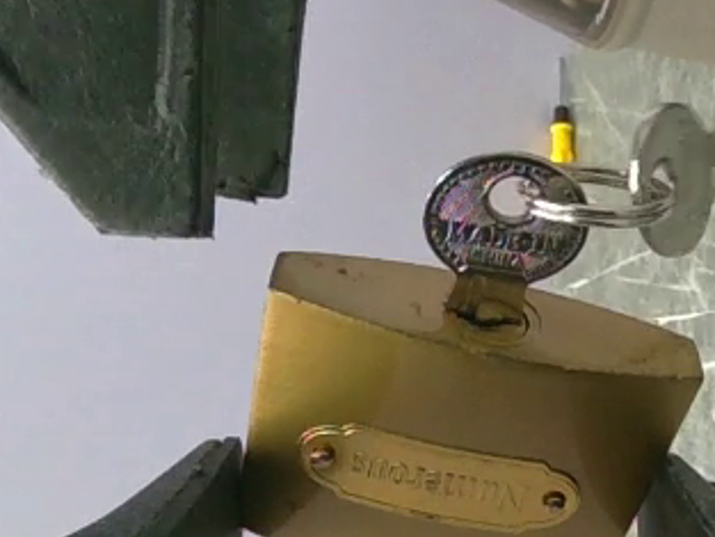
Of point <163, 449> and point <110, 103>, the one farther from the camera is point <163, 449>.
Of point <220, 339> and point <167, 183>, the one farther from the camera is point <220, 339>.
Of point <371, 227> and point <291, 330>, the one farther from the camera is point <371, 227>.
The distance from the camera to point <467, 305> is 13 cm.
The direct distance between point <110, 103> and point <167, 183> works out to 1 cm.
